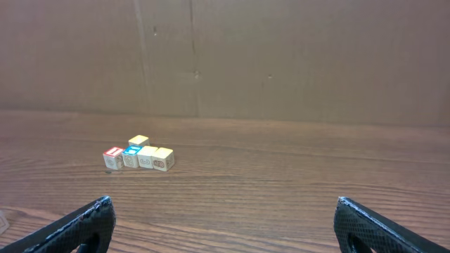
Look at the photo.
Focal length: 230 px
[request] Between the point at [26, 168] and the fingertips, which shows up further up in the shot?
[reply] the point at [26, 168]
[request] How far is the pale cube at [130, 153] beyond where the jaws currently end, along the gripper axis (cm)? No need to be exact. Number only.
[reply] 29
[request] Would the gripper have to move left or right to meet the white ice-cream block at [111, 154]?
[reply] left
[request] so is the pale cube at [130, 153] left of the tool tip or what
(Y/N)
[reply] Y
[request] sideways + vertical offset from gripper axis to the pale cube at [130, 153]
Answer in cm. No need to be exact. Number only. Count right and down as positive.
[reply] [-18, 15]
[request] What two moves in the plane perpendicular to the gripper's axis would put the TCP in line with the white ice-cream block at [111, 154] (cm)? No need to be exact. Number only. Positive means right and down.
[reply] [-21, 16]
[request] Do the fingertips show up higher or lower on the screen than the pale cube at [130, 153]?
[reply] lower
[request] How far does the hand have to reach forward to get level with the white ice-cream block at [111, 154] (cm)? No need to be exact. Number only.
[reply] 29
